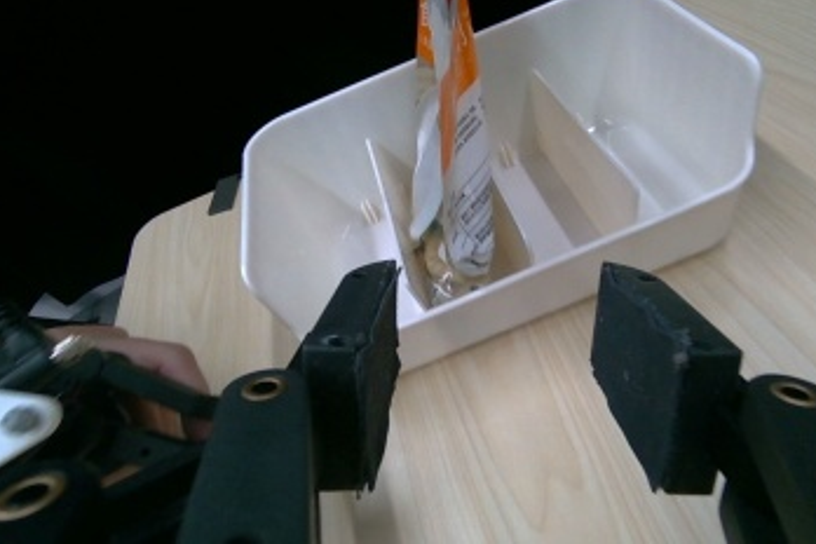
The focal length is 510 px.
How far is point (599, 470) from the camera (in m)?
0.211
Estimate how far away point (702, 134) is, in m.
0.260
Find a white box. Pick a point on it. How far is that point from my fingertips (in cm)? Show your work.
Where the fingertips would meet: pixel (487, 292), depth: about 11.2 cm
White box: pixel (622, 87), depth: about 31.6 cm
Ahead = object depth - fingertip depth = 31.6 - 11.2 = 20.4 cm
Right of the fingertips: about 10.0 cm
Down from the fingertips: about -11.5 cm
Distance = sqrt(ahead^2 + right^2 + down^2) = sqrt(20.4^2 + 10.0^2 + (-11.5)^2) = 25.5 cm
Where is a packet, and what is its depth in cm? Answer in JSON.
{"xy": [453, 172], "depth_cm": 21.5}
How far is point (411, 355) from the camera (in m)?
0.251
